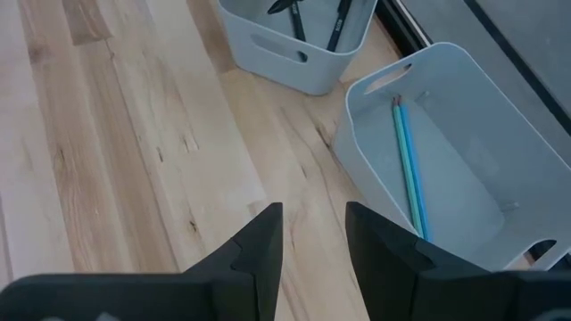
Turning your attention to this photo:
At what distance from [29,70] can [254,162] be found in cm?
25.4

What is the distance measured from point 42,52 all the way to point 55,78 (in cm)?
3.7

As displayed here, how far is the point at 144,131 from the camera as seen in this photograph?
0.951ft

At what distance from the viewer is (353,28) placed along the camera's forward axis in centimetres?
36.4

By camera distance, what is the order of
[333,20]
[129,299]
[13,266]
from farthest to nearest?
[333,20], [13,266], [129,299]

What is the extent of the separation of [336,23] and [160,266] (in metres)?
0.332

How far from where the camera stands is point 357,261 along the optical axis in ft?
0.302

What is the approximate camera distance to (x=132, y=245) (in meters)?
0.253

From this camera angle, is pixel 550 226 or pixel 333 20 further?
pixel 333 20

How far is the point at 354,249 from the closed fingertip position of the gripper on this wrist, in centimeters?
2.1

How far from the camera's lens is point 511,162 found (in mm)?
276

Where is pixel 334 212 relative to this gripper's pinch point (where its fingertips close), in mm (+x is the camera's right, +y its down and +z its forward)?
(36, 32, 174)

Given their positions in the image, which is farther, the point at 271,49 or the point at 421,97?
the point at 421,97

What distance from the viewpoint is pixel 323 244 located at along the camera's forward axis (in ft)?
0.890

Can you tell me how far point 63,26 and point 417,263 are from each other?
1.369ft

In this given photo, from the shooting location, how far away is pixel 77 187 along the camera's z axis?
264mm

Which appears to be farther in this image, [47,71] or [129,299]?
[47,71]

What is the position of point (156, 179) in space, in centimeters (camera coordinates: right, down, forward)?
(-12.4, 1.7, 27.5)

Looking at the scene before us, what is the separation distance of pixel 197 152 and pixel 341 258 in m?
0.172

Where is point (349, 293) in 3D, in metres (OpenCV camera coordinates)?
(0.057, 0.119, 0.259)

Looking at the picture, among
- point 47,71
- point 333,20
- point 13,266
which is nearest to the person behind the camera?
point 13,266

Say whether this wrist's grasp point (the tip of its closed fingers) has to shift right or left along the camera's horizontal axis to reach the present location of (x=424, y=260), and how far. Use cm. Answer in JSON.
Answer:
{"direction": "right", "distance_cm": 1.9}

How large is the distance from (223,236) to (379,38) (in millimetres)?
303

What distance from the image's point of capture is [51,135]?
277mm

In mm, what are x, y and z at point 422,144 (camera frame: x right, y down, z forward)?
(151, -19, 319)

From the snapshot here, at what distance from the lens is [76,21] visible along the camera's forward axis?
1.063 feet

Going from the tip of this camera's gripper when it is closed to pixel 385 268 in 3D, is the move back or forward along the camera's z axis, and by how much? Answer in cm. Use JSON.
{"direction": "back", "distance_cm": 3.7}
